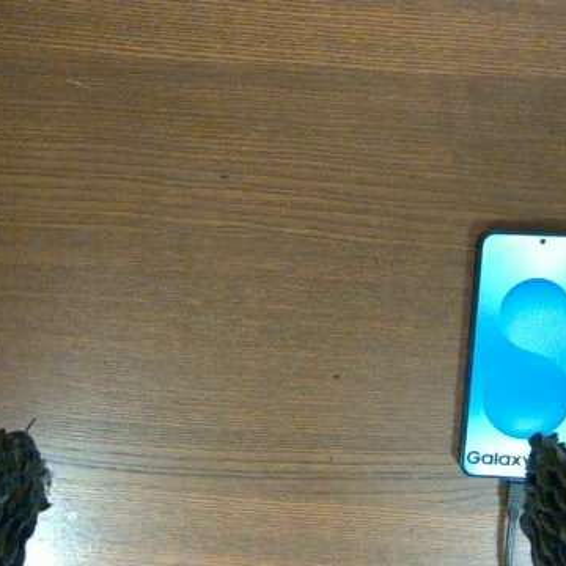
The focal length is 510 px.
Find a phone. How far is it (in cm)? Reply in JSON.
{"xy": [538, 277], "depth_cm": 31.4}
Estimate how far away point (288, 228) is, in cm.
32.3
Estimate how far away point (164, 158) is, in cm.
32.0
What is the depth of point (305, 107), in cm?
31.4
